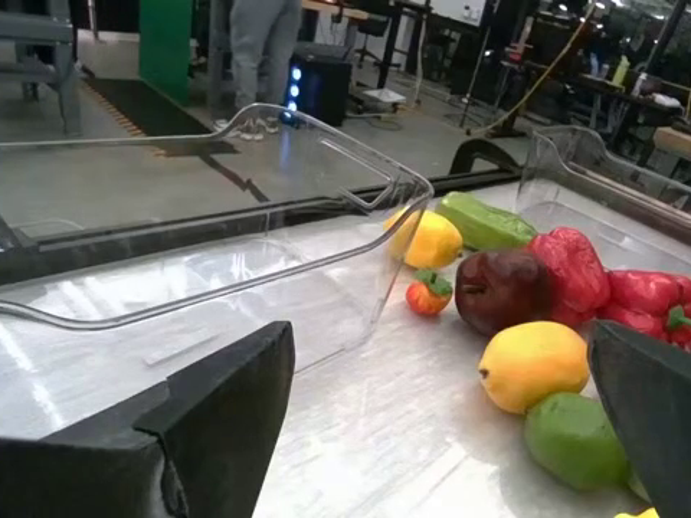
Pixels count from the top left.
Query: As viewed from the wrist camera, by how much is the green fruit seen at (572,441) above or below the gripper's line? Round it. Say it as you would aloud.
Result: Down by eleven centimetres
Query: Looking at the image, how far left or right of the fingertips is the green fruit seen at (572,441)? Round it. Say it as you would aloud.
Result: Right by eight centimetres
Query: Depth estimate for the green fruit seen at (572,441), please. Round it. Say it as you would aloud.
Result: Twenty-four centimetres
